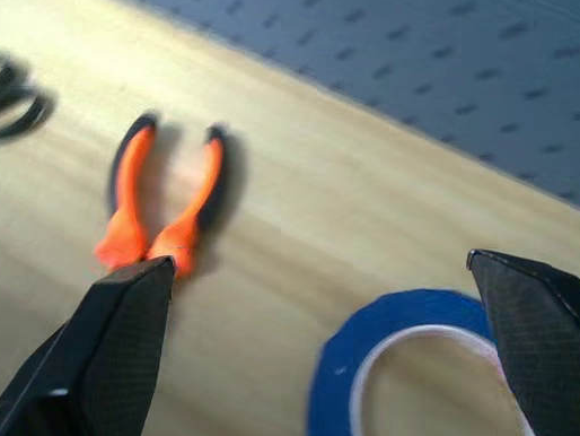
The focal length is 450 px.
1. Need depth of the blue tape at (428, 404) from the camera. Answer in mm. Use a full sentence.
The distance between the lens and the blue tape at (428, 404) is 202 mm.
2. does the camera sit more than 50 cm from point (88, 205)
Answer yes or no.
no
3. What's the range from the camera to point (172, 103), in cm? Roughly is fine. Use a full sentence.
The depth of point (172, 103) is 26 cm.
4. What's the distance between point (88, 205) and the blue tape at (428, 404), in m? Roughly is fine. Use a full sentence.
The segment joining point (88, 205) and the blue tape at (428, 404) has a length of 0.19 m.
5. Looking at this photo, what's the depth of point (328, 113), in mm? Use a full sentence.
The estimated depth of point (328, 113) from the camera is 278 mm.
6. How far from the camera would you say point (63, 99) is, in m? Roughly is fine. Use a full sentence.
In camera coordinates, point (63, 99) has a depth of 0.25 m.
